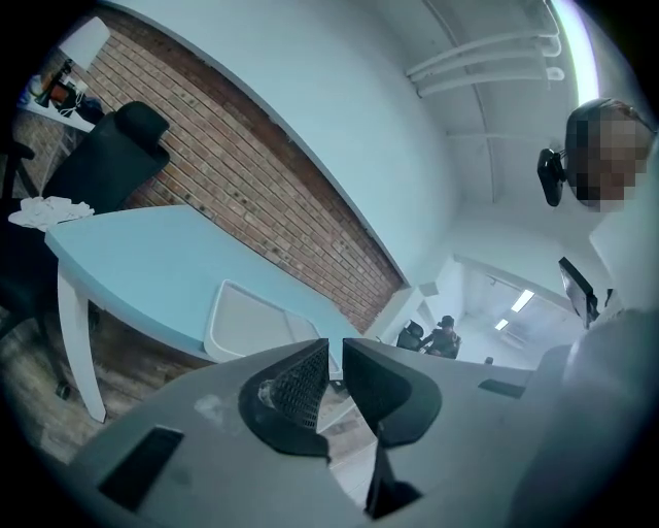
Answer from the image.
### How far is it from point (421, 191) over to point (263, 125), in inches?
58.0in

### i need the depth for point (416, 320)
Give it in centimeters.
258.5cm

